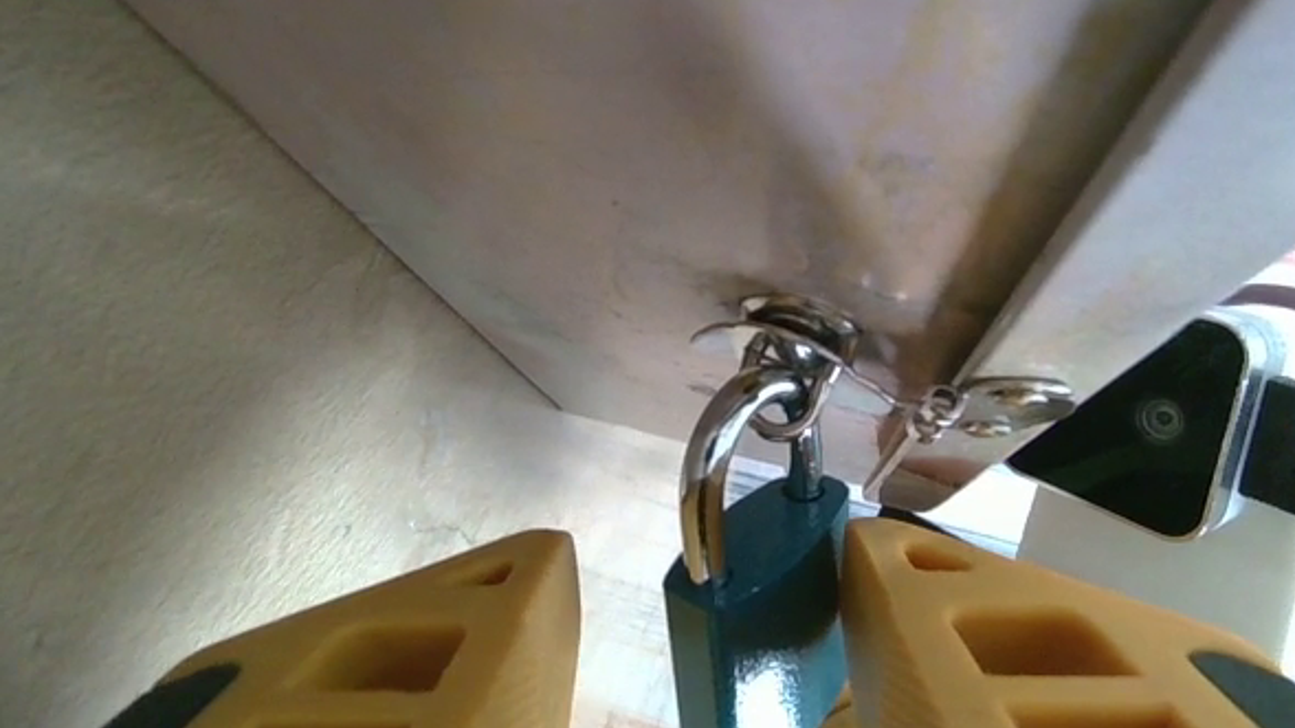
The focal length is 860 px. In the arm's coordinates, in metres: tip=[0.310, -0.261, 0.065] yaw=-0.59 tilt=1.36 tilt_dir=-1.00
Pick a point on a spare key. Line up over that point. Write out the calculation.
Spare key: pixel (1003, 403)
Spot straight below the gripper: (702, 560)
Error right in the picture ≈ 0.016 m
Error up in the picture ≈ 0.017 m
Picture right, in the arm's axes = (cos(yaw), sin(yaw)) = (cos(-0.59), sin(-0.59)) = (0.831, -0.556)
Picture up, in the arm's axes = (-sin(yaw), cos(yaw)) = (0.556, 0.831)
Move = error right × picture right + error up × picture up = 0.016 × (0.831, -0.556) + 0.017 × (0.556, 0.831) = (0.023, 0.005) m
Goal = tip + move = (0.310, -0.261) + (0.023, 0.005) = (0.333, -0.256) m
Length of the move = √(0.023² + 0.005²) = 0.024 m
Already lined up (within 0.02 m)? 0.024 ≥ 0.02, so no
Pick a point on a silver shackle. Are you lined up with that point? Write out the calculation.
Silver shackle: pixel (709, 473)
Spot straight below the gripper: (702, 560)
Error right in the picture ≈ 0.004 m
Error up in the picture ≈ 0.014 m
Picture right, in the arm's axes = (cos(yaw), sin(yaw)) = (cos(-0.59), sin(-0.59)) = (0.831, -0.556)
Picture up, in the arm's axes = (-sin(yaw), cos(yaw)) = (0.556, 0.831)
Move = error right × picture right + error up × picture up = 0.004 × (0.831, -0.556) + 0.014 × (0.556, 0.831) = (0.011, 0.009) m
Goal = tip + move = (0.310, -0.261) + (0.011, 0.009) = (0.321, -0.252) m
Length of the move = √(0.011² + 0.009²) = 0.014 m
Lined up (within 0.02 m)? 0.014 < 0.02, so yes
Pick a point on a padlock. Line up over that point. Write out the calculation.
Padlock: pixel (761, 649)
Spot straight below the gripper: (702, 560)
Error right in the picture ≈ -0.006 m (as if seen from straight overhead; perspective puts the point's pixel right of the landing spot)
Error up in the picture ≈ -0.003 m
Picture right, in the arm's axes = (cos(yaw), sin(yaw)) = (cos(-0.59), sin(-0.59)) = (0.831, -0.556)
Picture up, in the arm's axes = (-sin(yaw), cos(yaw)) = (0.556, 0.831)
Move = error right × picture right + error up × picture up = -0.006 × (0.831, -0.556) + (-0.003) × (0.556, 0.831) = (-0.007, 0.001) m
Goal = tip + move = (0.310, -0.261) + (-0.007, 0.001) = (0.303, -0.260) m
Length of the move = √((-0.007)² + 0.001²) = 0.007 m
Already lined up (within 0.02 m)? 0.007 < 0.02, so yes
